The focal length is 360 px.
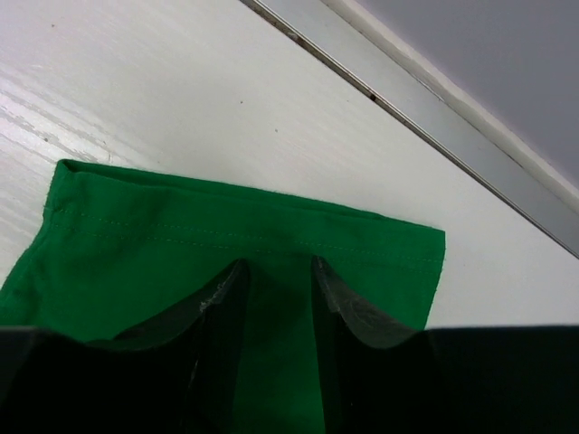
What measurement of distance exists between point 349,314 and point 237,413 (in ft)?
0.312

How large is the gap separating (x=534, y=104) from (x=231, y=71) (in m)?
0.153

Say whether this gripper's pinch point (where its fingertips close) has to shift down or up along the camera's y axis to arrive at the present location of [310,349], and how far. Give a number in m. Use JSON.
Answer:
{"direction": "down", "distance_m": 0.038}

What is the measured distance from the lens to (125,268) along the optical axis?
14.0cm

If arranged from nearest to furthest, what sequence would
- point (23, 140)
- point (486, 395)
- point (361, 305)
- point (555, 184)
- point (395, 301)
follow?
point (486, 395), point (361, 305), point (23, 140), point (395, 301), point (555, 184)

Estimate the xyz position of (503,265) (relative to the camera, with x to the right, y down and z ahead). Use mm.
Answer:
(109, 24, 183)

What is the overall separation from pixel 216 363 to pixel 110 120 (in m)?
0.106

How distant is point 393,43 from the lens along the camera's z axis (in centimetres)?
17.7

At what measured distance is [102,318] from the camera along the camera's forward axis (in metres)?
0.139

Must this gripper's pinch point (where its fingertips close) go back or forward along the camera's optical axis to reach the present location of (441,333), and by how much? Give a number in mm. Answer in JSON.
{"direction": "back", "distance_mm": 115}

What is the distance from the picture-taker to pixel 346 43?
17.3 centimetres

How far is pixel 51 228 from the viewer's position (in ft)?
0.437

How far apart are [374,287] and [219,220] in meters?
0.077

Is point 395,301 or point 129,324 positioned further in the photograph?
point 395,301

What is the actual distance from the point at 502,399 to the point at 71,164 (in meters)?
0.152

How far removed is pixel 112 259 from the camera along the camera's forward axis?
13.8 cm

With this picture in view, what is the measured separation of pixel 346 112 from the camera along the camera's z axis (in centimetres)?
16.2

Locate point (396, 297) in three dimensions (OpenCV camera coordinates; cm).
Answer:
(5.0, 3.6, 16.8)

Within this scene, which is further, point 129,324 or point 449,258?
point 449,258

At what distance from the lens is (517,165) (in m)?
0.200

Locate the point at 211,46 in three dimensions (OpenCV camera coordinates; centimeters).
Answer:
(-3.3, -7.2, 14.8)

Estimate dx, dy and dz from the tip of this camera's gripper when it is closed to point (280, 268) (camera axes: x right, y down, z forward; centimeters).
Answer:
(0.1, 0.2, 0.5)

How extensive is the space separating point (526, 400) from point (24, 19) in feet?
0.599

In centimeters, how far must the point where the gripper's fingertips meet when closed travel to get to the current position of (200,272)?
3.2

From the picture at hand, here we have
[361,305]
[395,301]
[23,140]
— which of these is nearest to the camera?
[361,305]

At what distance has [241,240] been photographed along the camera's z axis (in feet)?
0.495

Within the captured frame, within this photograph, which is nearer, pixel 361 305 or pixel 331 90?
pixel 361 305
